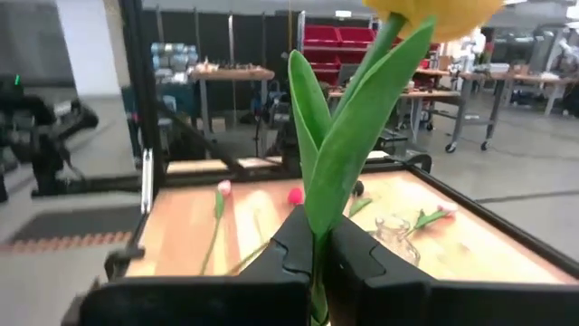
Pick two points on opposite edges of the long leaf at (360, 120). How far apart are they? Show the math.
Actual span ≈ 1.2 cm
Opposite edges: (343, 112), (380, 131)
Span in pixels = √((380 - 343)² + (131 - 112)²) = 42 px
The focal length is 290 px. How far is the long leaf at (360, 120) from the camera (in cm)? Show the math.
Distance = focal length · actual span / span in pixels = 290 · 1.2 / 42 = 8.3 cm
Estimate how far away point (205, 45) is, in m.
4.370
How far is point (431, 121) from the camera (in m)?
4.478
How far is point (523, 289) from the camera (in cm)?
3.5
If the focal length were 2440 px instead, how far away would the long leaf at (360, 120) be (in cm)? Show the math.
Distance = focal length · actual span / span in pixels = 2440 · 1.2 / 42 = 69.7 cm
